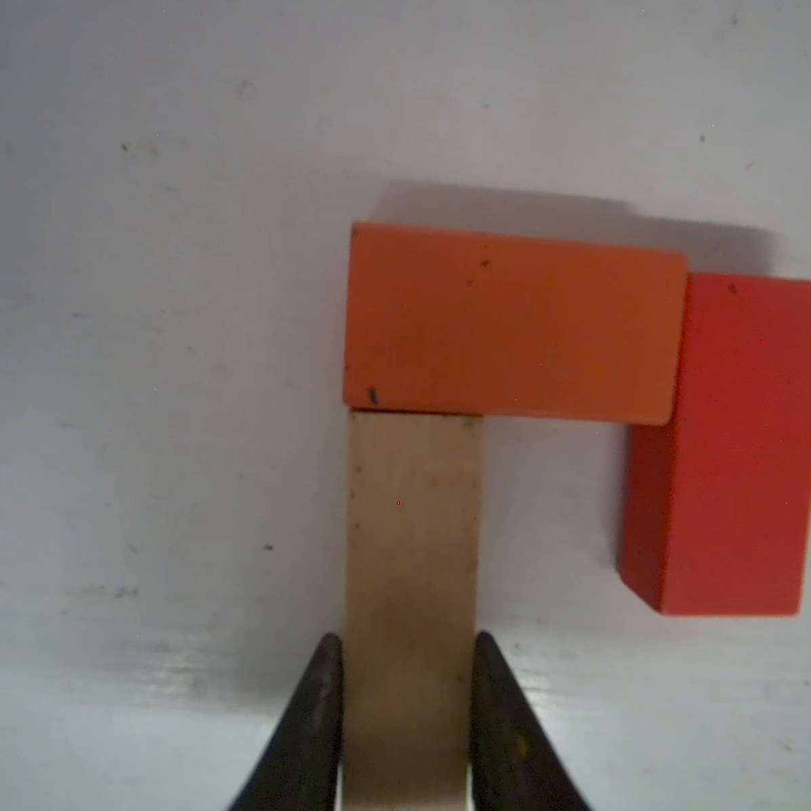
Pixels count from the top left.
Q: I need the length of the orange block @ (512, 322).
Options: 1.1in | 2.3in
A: 2.3in
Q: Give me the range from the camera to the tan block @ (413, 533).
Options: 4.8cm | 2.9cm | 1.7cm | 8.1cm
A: 8.1cm
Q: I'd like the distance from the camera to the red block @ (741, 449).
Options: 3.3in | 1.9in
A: 3.3in
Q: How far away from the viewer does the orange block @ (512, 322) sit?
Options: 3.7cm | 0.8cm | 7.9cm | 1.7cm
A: 7.9cm
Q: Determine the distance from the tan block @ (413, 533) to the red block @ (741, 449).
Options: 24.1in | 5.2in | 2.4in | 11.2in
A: 2.4in
